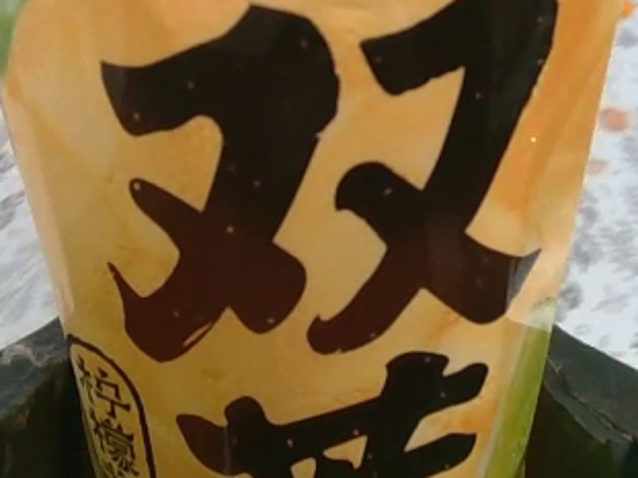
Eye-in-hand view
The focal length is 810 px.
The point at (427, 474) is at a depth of 8.4 centimetres.
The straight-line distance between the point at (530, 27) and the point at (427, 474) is 4.7 centimetres.
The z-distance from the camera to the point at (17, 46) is 6.2 centimetres.
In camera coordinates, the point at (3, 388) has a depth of 8.8 centimetres.
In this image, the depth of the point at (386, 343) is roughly 7.1 centimetres.
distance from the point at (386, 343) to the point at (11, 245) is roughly 61.1 centimetres
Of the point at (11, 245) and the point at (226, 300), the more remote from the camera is the point at (11, 245).
